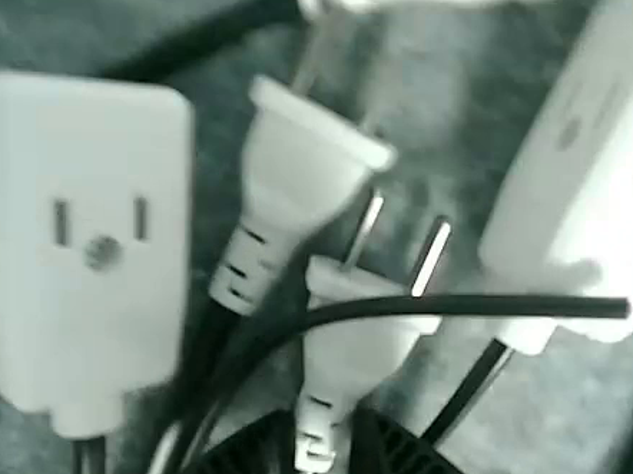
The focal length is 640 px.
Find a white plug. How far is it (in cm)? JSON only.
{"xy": [73, 165], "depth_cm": 9.4}
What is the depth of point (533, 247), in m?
0.101
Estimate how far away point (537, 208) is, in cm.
10.1
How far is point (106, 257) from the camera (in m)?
0.103
